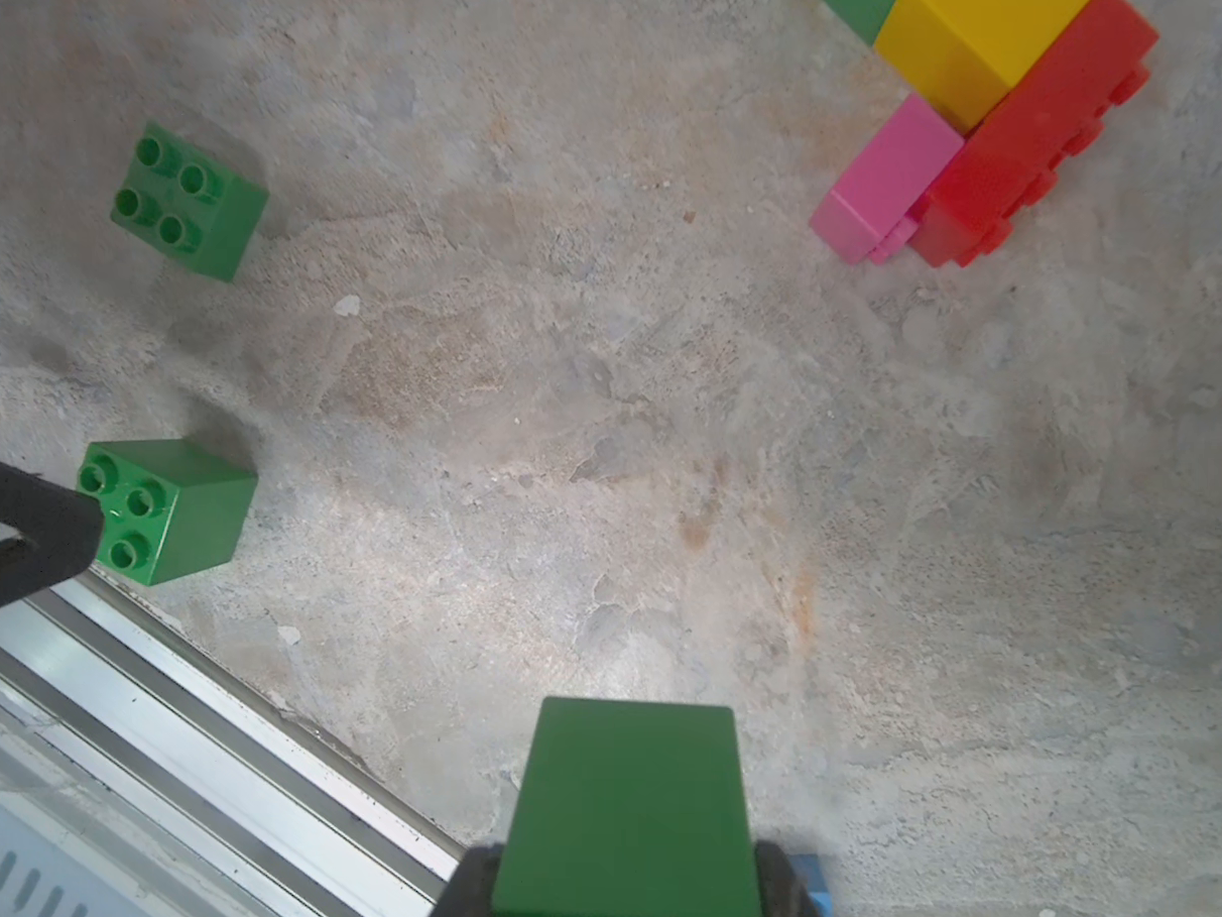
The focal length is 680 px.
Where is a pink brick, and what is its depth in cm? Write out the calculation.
Position in the image: (864, 225)
Opposite edges: (857, 156), (913, 205)
Span in the image = √((913 − 857)² + (205 − 156)²) = 74 px
Actual span ≈ 2.0 cm
Distance from the camera = focal length × actual span ÷ span in the image = 680 × 2.0 ÷ 74 = 18.4 cm
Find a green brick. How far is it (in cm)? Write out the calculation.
Position in the image: (629, 893)
Opposite edges: (498, 876), (755, 876)
Span in the image = 755 − 498 = 257 px
Actual span ≈ 3.0 cm
Distance from the camera = focal length × actual span ÷ span in the image = 680 × 3.0 ÷ 257 = 7.9 cm
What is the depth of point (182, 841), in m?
0.257
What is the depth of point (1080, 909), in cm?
22.8
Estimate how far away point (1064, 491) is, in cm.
21.7
